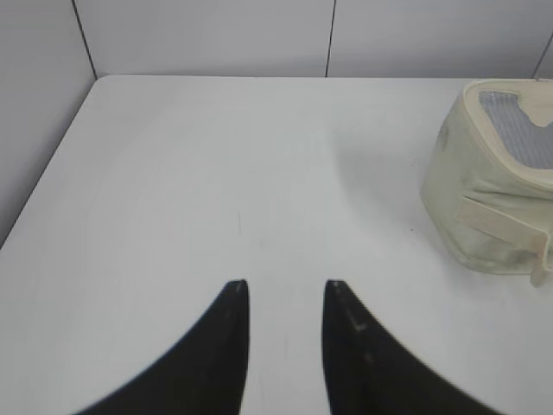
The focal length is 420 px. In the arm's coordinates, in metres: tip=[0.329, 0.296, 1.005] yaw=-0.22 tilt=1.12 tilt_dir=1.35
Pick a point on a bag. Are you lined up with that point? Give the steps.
Bag: pixel (492, 177)
Spot straight below the gripper: below the picture
Gap right in the picture ≈ 0.183 m
Gap up in the picture ≈ 0.208 m
Picture right, in the arm's axes = (cos(yaw), sin(yaw)) = (cos(-0.22), sin(-0.22)) = (0.976, -0.218)
Picture up, in the arm's axes = (-sin(yaw), cos(yaw)) = (0.218, 0.976)
Move = gap right × picture right + gap up × picture up = 0.183 × (0.976, -0.218) + 0.208 × (0.218, 0.976) = (0.224, 0.163) m
Target = tip + move = (0.329, 0.296) + (0.224, 0.163) = (0.553, 0.459) m
Distance to move = √(0.224² + 0.163²) = 0.277 m
Lined up (within 0.02 m)? 0.277 ≥ 0.02, so no
